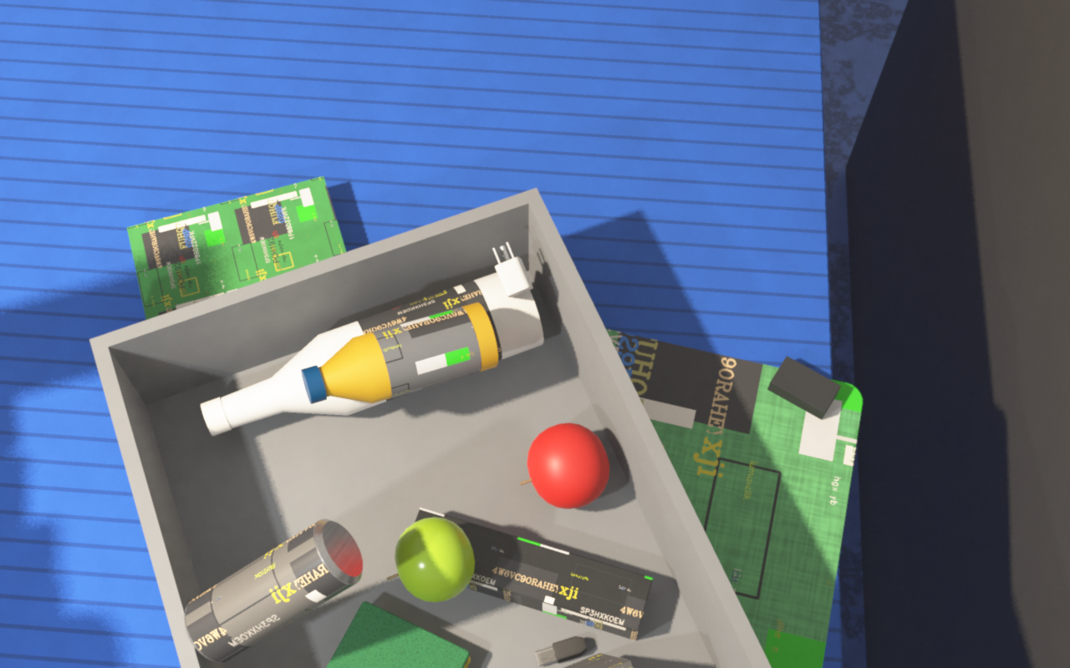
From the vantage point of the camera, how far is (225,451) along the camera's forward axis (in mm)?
1146

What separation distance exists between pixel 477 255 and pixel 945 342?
76.3 cm

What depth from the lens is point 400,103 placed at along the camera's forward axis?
132.8 centimetres

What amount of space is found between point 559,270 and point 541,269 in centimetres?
7.4

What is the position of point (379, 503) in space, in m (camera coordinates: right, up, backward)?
(-0.135, -0.148, -1.124)

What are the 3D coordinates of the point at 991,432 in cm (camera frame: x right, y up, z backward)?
(51.6, -11.1, -145.3)

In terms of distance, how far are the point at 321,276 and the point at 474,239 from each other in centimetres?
14.1

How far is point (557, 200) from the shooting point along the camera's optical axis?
4.176 ft

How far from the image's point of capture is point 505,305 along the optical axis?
1130mm

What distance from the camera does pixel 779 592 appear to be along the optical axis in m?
1.09

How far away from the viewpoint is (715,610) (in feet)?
3.26

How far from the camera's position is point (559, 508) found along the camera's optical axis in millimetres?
1122

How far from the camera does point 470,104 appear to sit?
132.7cm

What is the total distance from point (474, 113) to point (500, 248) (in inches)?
9.88

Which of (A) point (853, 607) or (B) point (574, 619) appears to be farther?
(A) point (853, 607)

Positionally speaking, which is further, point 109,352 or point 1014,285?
point 1014,285

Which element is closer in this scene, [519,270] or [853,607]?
[519,270]
